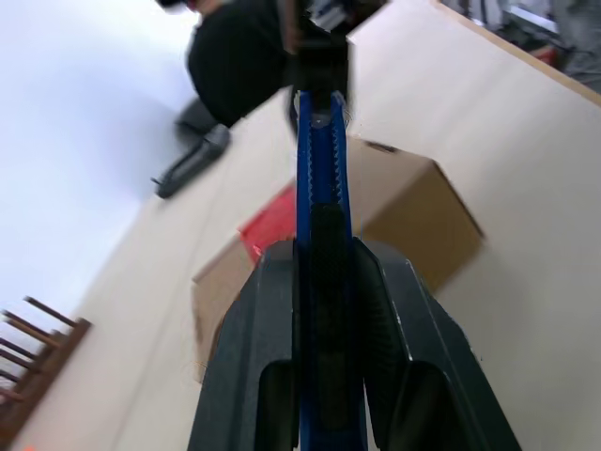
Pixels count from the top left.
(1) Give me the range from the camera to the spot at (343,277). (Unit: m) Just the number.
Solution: 0.078
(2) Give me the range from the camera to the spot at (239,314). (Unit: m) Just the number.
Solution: 0.065
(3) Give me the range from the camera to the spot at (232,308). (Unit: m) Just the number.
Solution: 0.066
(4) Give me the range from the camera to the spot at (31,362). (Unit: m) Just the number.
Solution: 0.562
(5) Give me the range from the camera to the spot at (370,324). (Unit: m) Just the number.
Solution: 0.071
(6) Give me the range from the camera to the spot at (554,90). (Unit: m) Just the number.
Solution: 0.272
